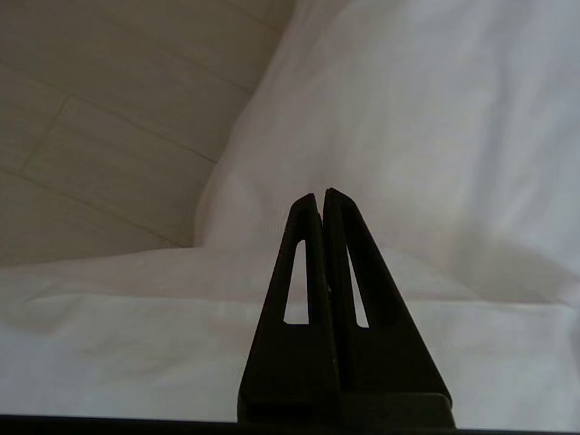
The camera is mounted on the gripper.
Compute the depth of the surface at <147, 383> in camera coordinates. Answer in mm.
170 mm
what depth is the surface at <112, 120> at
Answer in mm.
819 mm
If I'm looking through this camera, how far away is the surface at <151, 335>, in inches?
6.9 in
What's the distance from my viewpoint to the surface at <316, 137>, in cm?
29.3 cm
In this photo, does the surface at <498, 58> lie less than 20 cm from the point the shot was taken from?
No
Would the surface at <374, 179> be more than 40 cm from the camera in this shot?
No
